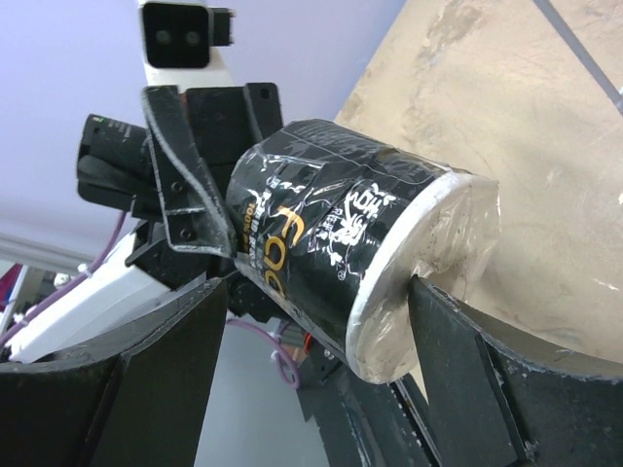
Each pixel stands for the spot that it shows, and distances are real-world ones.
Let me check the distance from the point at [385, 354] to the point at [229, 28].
22.6 centimeters
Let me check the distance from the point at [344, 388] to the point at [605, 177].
30.0 centimeters
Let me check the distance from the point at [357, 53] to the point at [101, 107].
40.0 centimeters
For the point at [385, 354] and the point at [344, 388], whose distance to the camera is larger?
The point at [344, 388]
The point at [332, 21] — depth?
57.4 centimeters
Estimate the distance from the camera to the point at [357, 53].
60.8 centimeters
